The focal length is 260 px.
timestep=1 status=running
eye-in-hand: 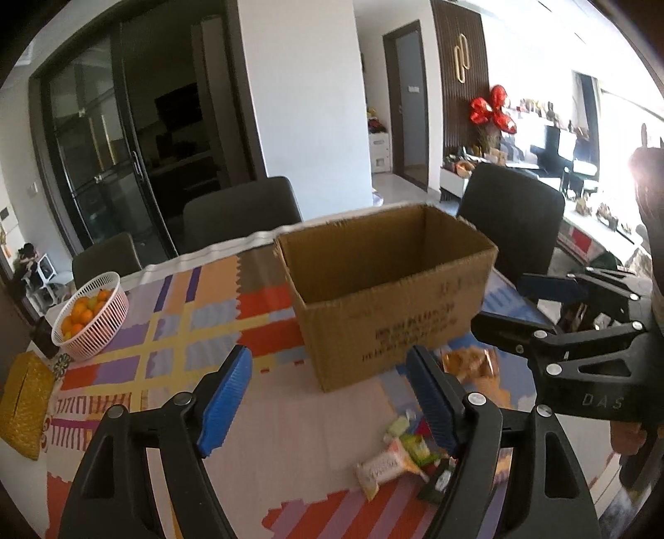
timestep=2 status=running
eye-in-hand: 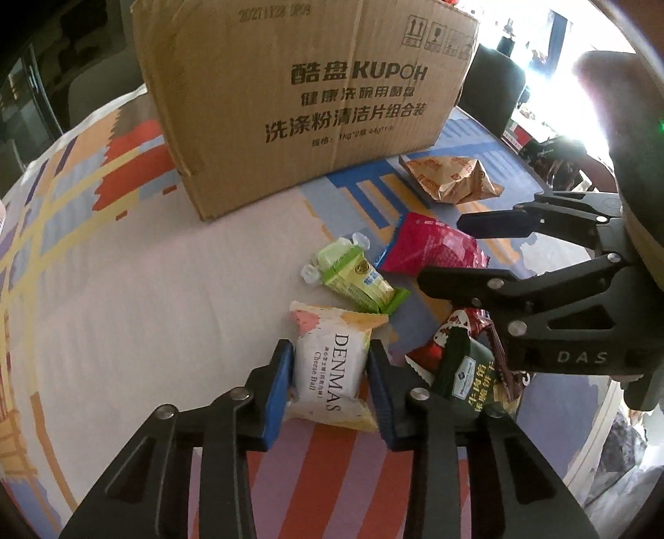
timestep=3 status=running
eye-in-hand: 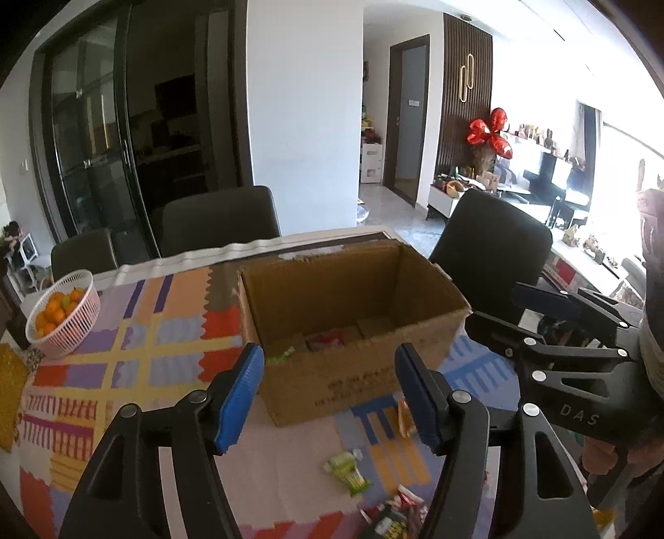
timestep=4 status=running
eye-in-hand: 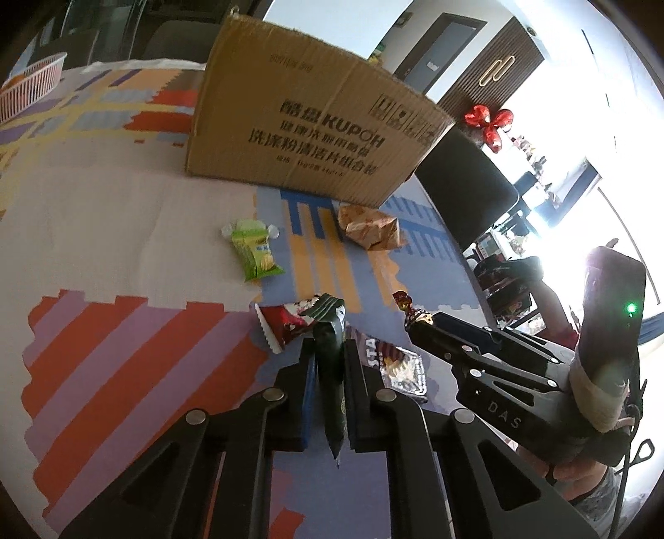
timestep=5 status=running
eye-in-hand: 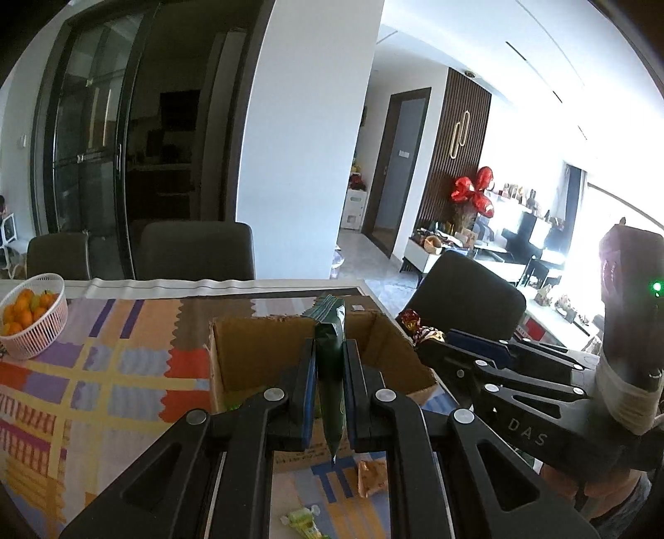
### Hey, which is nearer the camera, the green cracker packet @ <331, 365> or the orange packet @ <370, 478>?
green cracker packet

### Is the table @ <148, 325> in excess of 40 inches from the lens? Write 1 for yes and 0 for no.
0

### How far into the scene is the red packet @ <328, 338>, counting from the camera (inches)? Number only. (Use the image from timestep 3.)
15.1

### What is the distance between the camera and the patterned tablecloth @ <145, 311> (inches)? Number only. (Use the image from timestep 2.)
5.1

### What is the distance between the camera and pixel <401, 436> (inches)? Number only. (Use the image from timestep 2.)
2.5

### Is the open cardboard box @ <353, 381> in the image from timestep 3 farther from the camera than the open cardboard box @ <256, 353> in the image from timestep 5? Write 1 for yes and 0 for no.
0

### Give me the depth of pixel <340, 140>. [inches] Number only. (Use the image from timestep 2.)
6.1

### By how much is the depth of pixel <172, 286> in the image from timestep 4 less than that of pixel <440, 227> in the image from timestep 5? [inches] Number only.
91.3

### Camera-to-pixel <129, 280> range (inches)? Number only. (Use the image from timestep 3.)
20.4

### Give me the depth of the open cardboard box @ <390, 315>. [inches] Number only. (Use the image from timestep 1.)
9.4

